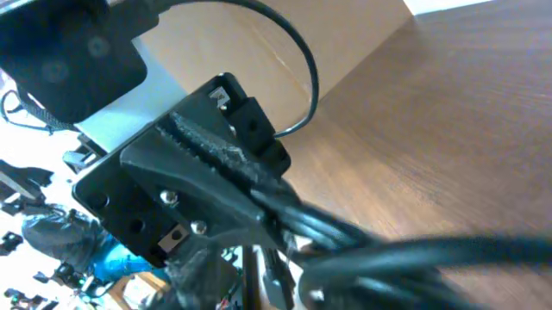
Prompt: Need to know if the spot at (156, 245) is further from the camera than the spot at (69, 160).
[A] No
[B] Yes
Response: A

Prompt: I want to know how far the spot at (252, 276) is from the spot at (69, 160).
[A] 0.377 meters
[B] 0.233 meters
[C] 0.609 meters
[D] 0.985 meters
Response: A

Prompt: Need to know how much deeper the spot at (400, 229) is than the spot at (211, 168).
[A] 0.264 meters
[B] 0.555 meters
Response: A

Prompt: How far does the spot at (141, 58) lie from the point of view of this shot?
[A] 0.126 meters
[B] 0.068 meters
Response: A

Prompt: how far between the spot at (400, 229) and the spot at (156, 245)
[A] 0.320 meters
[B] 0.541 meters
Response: A

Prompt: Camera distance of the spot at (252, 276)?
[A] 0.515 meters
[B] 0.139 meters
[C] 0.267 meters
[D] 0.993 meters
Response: A

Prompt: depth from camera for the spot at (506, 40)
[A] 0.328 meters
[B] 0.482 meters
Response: B

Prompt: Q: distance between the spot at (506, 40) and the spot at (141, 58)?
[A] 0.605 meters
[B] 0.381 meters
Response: A

